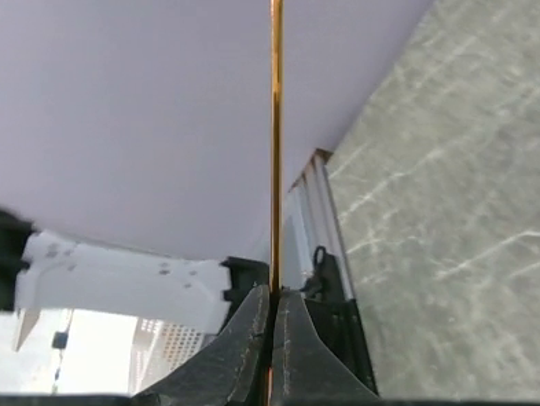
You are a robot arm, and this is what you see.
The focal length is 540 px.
> In this picture, how far from the camera is the point at (183, 293)?
(A) 53.6 cm
(B) 6.4 cm
(C) 26.4 cm
(D) 13.0 cm
(A)
> distance from the point at (421, 353) to the point at (471, 17)?
(A) 20.2 cm
(B) 34.5 cm
(C) 11.8 cm
(D) 6.9 cm
(B)
> which is deeper the point at (450, 87) or the point at (138, 335)
(A) the point at (450, 87)
(B) the point at (138, 335)
(B)
> distance camera the point at (412, 234)
(A) 54.5 cm
(B) 101.9 cm
(A)
> which one is more distant the point at (471, 17) or the point at (421, 353)
(A) the point at (471, 17)
(B) the point at (421, 353)
(A)
> Straight-line distance, the point at (183, 293) to the point at (406, 381)?
(A) 13.0 cm
(B) 23.0 cm
(C) 40.9 cm
(D) 7.3 cm
(B)
> Where along the depth axis is the point at (406, 381), counting from the camera?
(A) 102.8 cm
(B) 456.9 cm
(C) 48.7 cm
(D) 216.7 cm
(C)
> distance the point at (450, 87) and the point at (138, 335)
(A) 88.4 cm
(B) 55.7 cm
(A)
